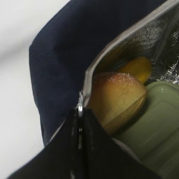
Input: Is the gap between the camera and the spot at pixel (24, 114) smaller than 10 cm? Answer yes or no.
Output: No
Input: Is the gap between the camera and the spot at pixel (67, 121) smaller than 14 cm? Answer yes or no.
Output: Yes
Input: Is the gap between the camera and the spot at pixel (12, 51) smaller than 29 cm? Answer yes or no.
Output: No
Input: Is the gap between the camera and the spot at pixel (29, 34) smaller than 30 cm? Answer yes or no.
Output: No
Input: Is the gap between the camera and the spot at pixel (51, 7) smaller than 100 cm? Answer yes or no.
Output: Yes
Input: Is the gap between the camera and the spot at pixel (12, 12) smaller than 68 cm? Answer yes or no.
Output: Yes
